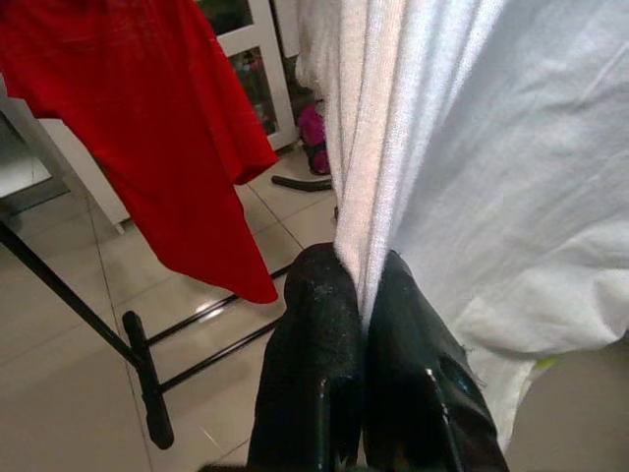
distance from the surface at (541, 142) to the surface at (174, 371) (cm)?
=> 91.2 centimetres.
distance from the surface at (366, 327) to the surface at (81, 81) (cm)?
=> 64.7 centimetres.
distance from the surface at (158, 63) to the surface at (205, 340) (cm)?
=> 62.4 centimetres.
